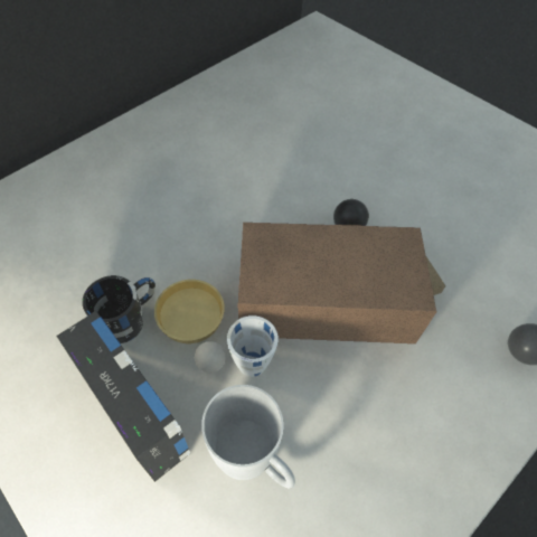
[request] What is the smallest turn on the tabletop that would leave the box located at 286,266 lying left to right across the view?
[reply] 1°.
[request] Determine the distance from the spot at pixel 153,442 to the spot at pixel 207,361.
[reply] 6.3 inches.
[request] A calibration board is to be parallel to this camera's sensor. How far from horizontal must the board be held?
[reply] 34°.
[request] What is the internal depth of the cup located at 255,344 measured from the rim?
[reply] 3.0 inches.
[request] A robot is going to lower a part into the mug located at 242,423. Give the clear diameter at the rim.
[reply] 3.3 inches.
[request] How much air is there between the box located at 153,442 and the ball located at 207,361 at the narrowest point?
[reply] 2.8 inches.
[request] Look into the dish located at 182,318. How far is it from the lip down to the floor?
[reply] 0.6 inches.
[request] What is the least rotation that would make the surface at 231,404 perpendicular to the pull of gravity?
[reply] 86°.
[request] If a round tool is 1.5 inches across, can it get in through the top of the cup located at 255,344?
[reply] Yes.
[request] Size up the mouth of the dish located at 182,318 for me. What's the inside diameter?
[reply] 3.8 inches.
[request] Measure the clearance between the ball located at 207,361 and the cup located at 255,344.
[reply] 0.5 inches.
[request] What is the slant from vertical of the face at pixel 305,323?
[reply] 0°.
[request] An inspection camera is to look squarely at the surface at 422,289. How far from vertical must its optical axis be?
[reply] 0°.
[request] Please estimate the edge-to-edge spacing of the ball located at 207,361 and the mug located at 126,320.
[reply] 3.7 inches.
